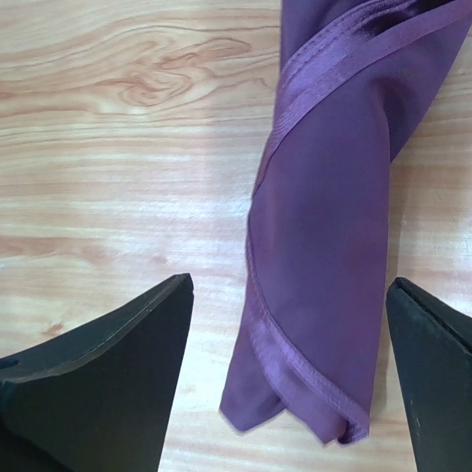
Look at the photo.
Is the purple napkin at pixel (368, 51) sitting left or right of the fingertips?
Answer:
Right
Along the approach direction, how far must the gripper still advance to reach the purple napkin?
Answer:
3.1 inches
